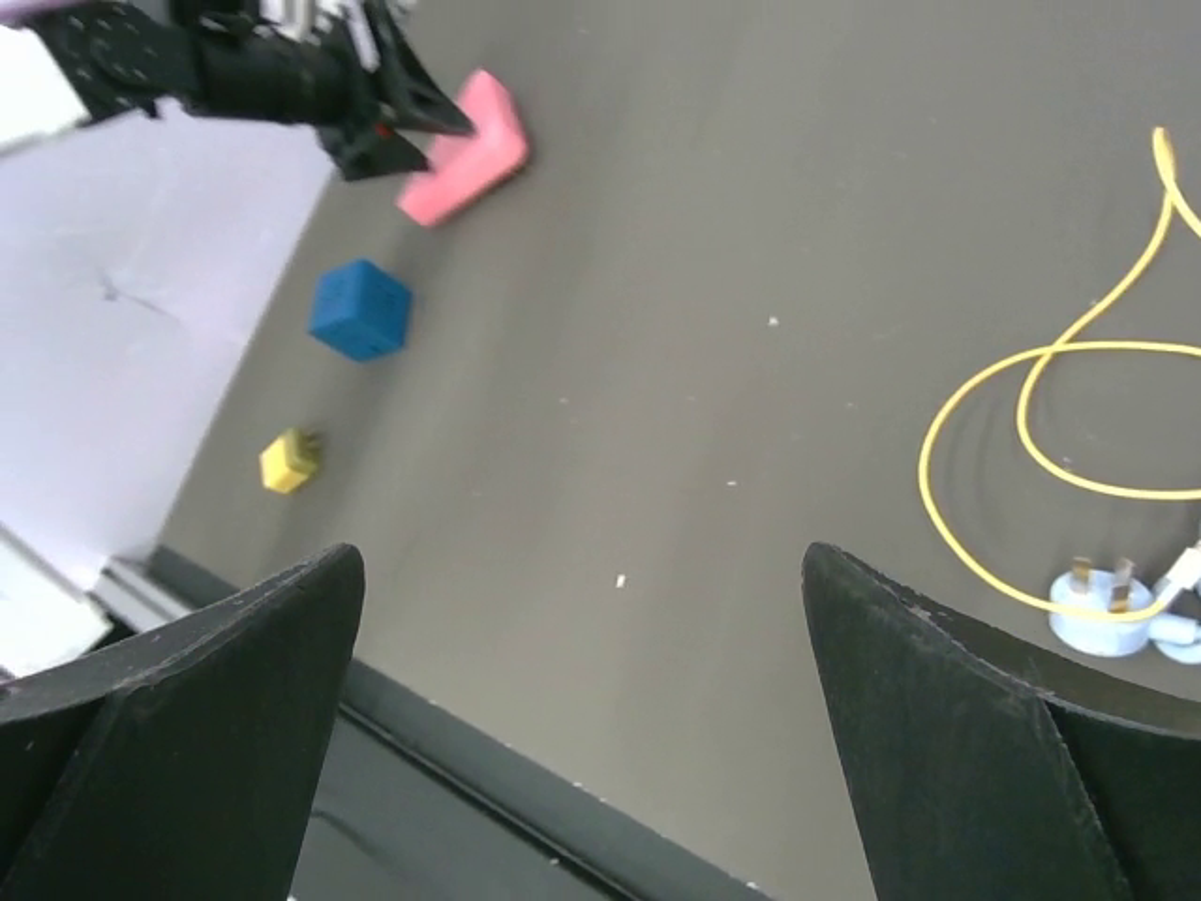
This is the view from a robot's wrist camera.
Test: the cube at (361, 305) width greater than 10cm? Reply YES or NO.
NO
How far from the camera would you say the cube at (361, 305) is?
60.5cm
What distance is the pink socket block from the camera at?
62.0cm
If I drew a straight line from the cube at (361, 305) to the pink socket block at (464, 164), how long would it be?
14.8cm
